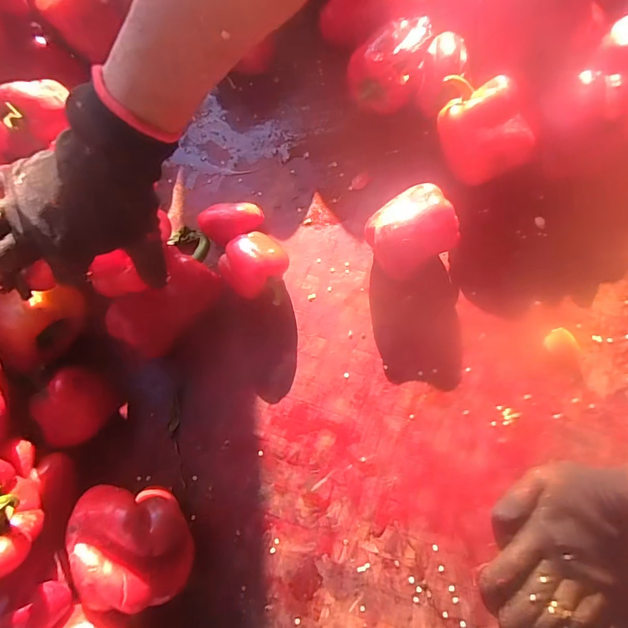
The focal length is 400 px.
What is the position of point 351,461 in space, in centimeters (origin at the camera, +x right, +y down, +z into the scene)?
(3.7, 14.6, 39.5)

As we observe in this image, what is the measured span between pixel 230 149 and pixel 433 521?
1.529 feet

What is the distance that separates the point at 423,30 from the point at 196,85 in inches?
12.75

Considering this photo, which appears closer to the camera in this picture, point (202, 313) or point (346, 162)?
point (202, 313)

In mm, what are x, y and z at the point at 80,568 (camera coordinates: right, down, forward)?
(-175, 191, 300)

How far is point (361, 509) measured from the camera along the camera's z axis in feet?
1.264

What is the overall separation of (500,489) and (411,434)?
3.78 inches

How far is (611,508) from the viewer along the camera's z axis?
338 millimetres

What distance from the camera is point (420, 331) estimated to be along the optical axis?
42.8cm

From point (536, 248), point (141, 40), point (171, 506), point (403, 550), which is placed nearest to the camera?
point (141, 40)

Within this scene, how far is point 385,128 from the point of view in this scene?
47.9 centimetres

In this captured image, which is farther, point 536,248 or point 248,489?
point 536,248

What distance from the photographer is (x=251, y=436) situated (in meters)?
0.403

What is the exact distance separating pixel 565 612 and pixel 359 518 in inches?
7.23

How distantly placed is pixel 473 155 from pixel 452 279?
128mm

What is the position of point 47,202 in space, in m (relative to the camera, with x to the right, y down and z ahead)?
(-0.170, -0.071, 0.255)

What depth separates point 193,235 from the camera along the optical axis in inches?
17.85

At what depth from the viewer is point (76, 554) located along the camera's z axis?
12.01 inches

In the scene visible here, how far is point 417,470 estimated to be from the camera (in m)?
0.392

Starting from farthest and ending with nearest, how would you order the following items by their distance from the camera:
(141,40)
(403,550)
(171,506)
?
(403,550)
(171,506)
(141,40)

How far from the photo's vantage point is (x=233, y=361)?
0.418 meters

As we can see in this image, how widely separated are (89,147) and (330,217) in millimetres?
271
